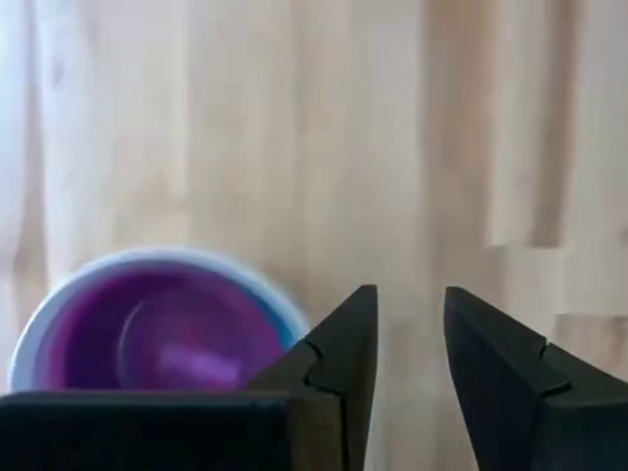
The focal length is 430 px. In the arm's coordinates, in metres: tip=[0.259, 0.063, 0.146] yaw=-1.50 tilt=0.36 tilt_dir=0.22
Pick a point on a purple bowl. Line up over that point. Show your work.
Purple bowl: pixel (157, 332)
Going straight down, the gripper lands at: (408, 274)
Gap right in the image: about -0.149 m
Gap up in the image: about -0.035 m
Image right, in the arm's axes = (cos(yaw), sin(yaw)) = (cos(-1.50), sin(-1.50)) = (0.071, -0.997)
Image up, in the arm's axes = (-sin(yaw), cos(yaw)) = (0.997, 0.071)
Move = gap right * image right + gap up * image up = -0.149 * (0.071, -0.997) + (-0.035) * (0.997, 0.071) = (-0.045, 0.146) m
New position = tip + move = (0.259, 0.063) + (-0.045, 0.146) = (0.214, 0.209) m
Distance to move = sqrt((-0.045)^2 + 0.146^2) = 0.153 m
Lined up before the move (within 0.02 m)? 0.153 >= 0.02, so no
